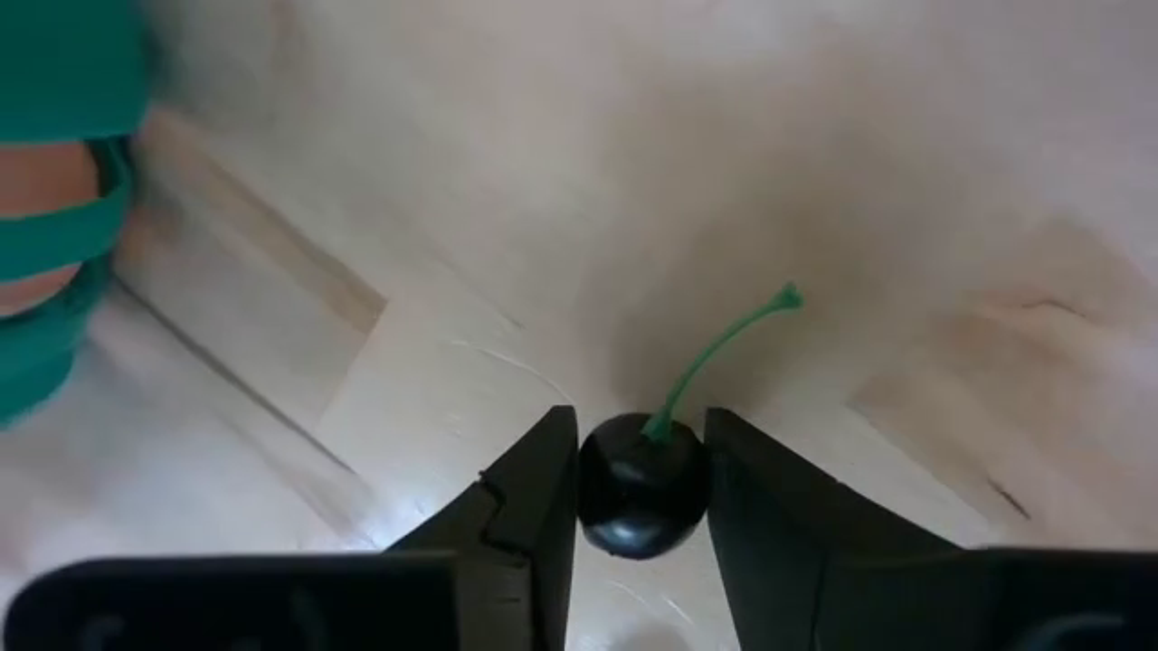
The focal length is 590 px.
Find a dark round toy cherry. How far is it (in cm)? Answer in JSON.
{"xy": [645, 478], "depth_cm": 9.5}
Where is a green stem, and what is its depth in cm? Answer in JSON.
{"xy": [786, 301], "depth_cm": 11.1}
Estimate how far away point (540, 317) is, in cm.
12.9
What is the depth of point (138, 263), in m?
0.157
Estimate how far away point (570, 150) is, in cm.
11.7
